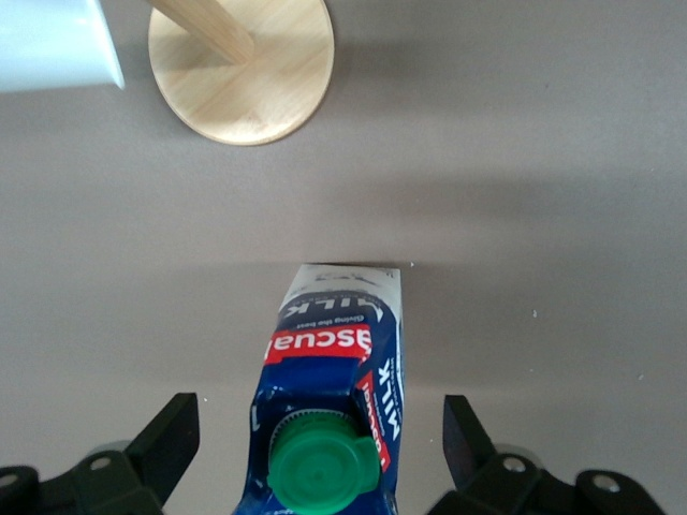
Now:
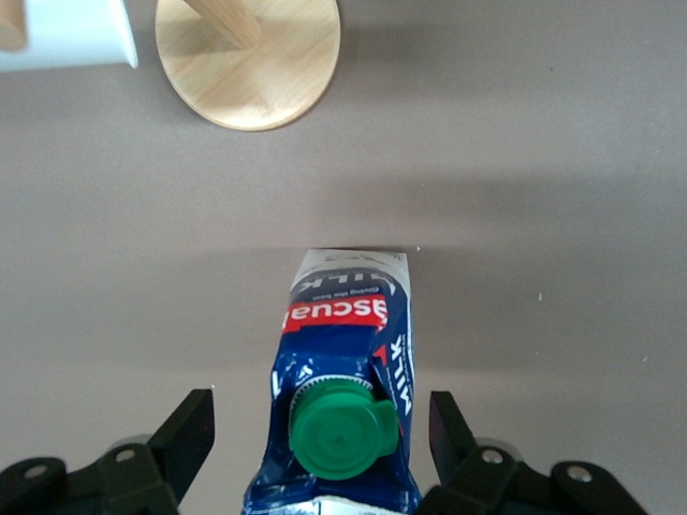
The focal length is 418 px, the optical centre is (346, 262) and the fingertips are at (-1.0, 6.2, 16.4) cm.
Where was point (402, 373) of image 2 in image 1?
[390, 397]
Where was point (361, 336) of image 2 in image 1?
[343, 368]
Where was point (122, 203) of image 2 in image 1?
[115, 216]
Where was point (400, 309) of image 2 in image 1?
[388, 334]
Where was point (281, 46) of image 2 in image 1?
[275, 61]
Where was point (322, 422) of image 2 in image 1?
[301, 459]
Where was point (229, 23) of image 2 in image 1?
[219, 40]
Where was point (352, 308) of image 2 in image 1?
[336, 338]
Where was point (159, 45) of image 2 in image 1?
[152, 60]
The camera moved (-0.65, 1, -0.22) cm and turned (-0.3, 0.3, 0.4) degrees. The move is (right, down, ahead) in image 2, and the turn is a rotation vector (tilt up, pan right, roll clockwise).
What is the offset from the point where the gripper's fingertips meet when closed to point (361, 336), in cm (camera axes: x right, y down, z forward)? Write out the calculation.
Match in image 1: (343, 368)
Lens distortion: small
With the camera's turn undone = (343, 368) rotated by (0.3, -0.3, -0.4) degrees = (342, 366)
Disparity in y = 366 - 336 = 30 px
Pixels from centre = 366 - 262 = 104 px
Depth = (focal length × move down - pixels from centre × move ahead) / disparity = (418 × 1 - 104 × (-0.22)) / 30 = (418 - (-22.88)) / 30 = 440.88 / 30 = 14.7 cm
Right of the camera = (x - centre x) × depth / focal length = (361 - 346) × 14.7 / 418 = 0.5 cm
Down from the camera = (y - centre y) × depth / focal length = (336 - 262) × 14.7 / 418 = 2.6 cm
From the fingertips = (right, down, depth) - fingertips = (0.5, 2.6, 14.7) - (-1.0, 6.2, 16.4) = (1.5, -3.6, -1.7) cm
Between the fingers? no
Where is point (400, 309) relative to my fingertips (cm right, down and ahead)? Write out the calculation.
Match in image 1: (388, 334)
Lens distortion: small
With the camera's turn undone = (388, 334) rotated by (0.3, -0.3, -0.4) degrees = (386, 331)
Disparity in y = 331 - 309 = 22 px
Pixels from centre = 331 - 262 = 69 px
Depth = (focal length × move down - pixels from centre × move ahead) / disparity = (418 × 1 - 69 × (-0.22)) / 22 = (418 - (-15.18)) / 22 = 433.18 / 22 = 19.7 cm
Right of the camera = (x - centre x) × depth / focal length = (400 - 346) × 19.7 / 418 = 2.5 cm
Down from the camera = (y - centre y) × depth / focal length = (309 - 262) × 19.7 / 418 = 2.2 cm
From the fingertips = (right, down, depth) - fingertips = (2.5, 2.2, 19.7) - (-1.0, 6.2, 16.4) = (3.5, -4.0, 3.3) cm
Between the fingers? no
